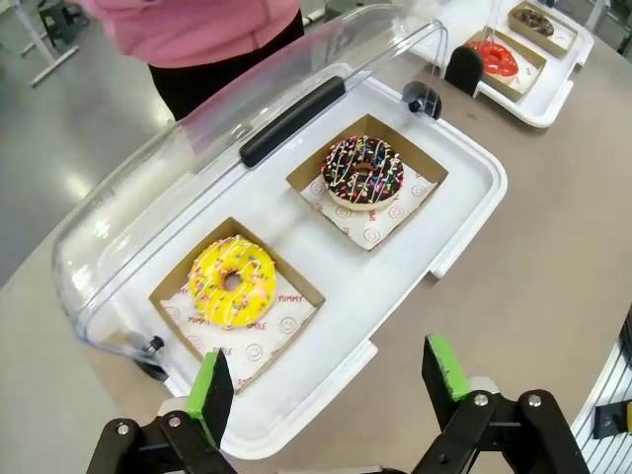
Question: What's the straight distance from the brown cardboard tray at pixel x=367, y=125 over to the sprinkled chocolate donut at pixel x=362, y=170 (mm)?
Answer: 84 millimetres

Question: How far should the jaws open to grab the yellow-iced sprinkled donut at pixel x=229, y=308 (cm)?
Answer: 8.9 centimetres

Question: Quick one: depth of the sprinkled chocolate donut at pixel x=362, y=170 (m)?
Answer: 0.389 metres

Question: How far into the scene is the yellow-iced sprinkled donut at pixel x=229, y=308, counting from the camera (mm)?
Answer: 341 millimetres

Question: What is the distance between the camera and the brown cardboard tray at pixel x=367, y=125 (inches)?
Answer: 17.2 inches

